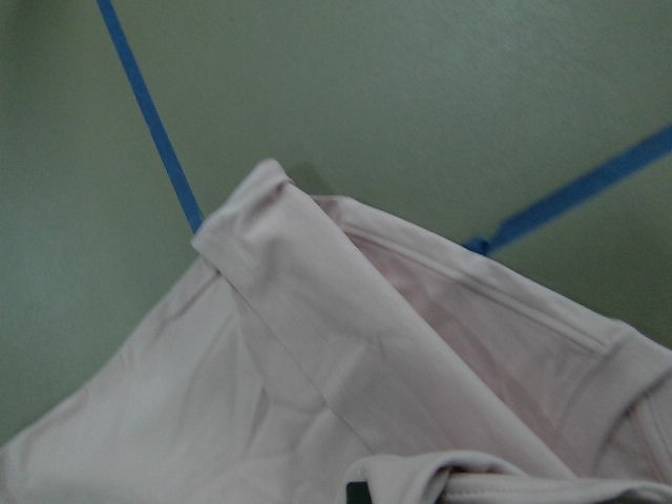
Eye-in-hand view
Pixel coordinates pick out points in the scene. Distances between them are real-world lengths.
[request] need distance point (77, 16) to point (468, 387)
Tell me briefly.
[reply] They're about 0.348 metres apart.
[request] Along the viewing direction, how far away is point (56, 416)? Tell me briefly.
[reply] Maybe 0.290 metres.
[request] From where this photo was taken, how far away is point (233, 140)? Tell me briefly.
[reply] About 0.273 metres.
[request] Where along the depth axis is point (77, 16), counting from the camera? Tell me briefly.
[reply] 0.335 metres from the camera.
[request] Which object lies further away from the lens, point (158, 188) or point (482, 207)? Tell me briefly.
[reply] Point (158, 188) lies farther out.
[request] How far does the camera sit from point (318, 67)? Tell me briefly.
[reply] Maybe 0.257 metres.
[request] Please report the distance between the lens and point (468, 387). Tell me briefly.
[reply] 0.206 metres, roughly.
